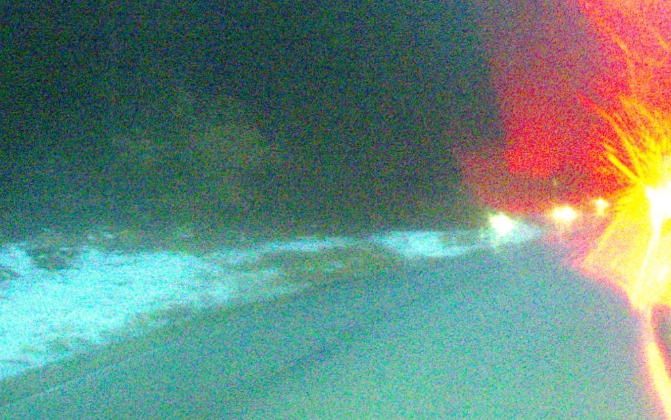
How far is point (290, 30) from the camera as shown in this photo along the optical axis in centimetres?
7675

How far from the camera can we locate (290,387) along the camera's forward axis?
18.8 m

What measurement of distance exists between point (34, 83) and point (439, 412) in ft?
178

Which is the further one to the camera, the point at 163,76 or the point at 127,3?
the point at 127,3

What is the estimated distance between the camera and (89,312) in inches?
1262

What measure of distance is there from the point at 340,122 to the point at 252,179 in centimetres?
2890

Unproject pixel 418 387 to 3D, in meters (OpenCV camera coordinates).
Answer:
(0.66, 1.39, 18.42)

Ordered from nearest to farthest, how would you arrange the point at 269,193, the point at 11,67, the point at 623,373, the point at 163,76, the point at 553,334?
the point at 623,373
the point at 553,334
the point at 269,193
the point at 163,76
the point at 11,67

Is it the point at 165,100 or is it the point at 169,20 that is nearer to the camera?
the point at 165,100

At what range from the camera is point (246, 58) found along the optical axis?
77100 mm

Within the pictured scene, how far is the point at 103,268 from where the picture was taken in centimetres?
3975

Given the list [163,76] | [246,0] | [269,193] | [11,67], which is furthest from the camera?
[246,0]

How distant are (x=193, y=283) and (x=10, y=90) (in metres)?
32.3

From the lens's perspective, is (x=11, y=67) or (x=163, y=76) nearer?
(x=163, y=76)

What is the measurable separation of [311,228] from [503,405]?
40.7 meters

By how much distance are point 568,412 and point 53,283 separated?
2242cm

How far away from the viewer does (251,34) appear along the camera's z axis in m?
77.1

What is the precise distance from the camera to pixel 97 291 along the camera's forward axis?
119 ft

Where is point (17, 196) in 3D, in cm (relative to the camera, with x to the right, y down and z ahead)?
(-947, -42, 6989)

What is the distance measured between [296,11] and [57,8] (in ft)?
29.9

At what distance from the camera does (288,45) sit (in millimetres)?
76547

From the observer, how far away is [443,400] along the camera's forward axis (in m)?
17.8

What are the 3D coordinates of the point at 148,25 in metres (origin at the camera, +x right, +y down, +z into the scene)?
(-5.71, -5.60, 71.57)
